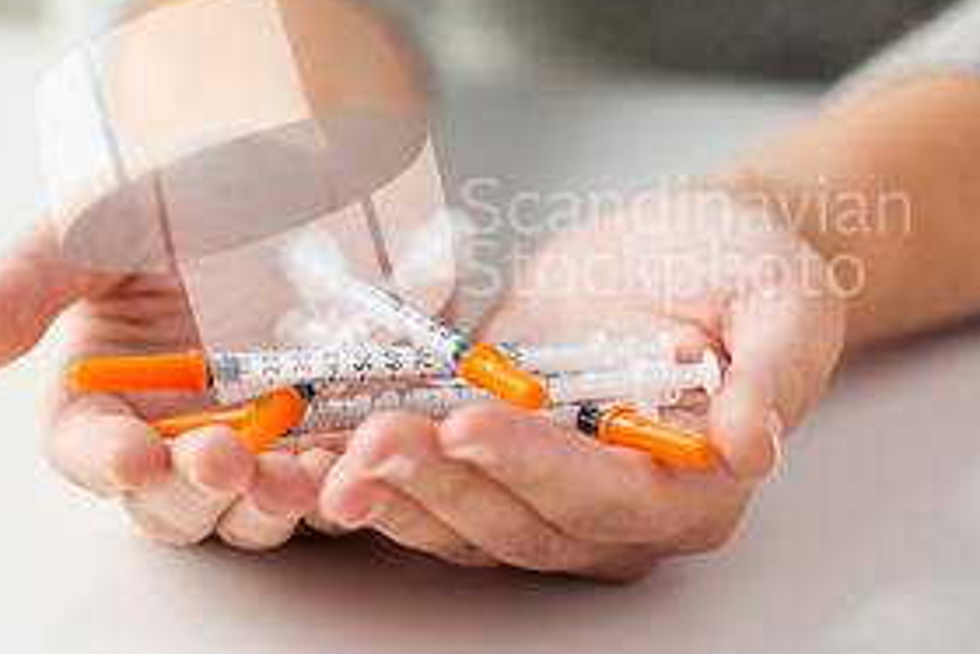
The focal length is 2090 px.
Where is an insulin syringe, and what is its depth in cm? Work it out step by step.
Location: (341, 368)
Opposite edges: (75, 382), (670, 347)
Span in pixels = √((670 − 75)² + (382 − 347)²) = 596 px
Actual span ≈ 12.8 cm
Depth = focal length × actual span ÷ span in pixels = 2090 × 12.8 ÷ 596 = 44.9 cm
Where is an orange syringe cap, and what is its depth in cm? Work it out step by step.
Location: (145, 372)
Opposite edges: (75, 375), (204, 372)
Span in pixels = √((204 − 75)² + (375 − 372)²) = 129 px
Actual span ≈ 2.7 cm
Depth = focal length × actual span ÷ span in pixels = 2090 × 2.7 ÷ 129 = 43.7 cm
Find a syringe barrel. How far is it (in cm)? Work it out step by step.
Location: (369, 299)
Opposite edges: (288, 250), (463, 354)
Span in pixels = √((463 − 288)² + (354 − 250)²) = 204 px
Actual span ≈ 4.8 cm
Depth = focal length × actual span ÷ span in pixels = 2090 × 4.8 ÷ 204 = 49.2 cm
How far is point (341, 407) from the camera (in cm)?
45.6
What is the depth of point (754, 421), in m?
0.398
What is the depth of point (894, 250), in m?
0.528
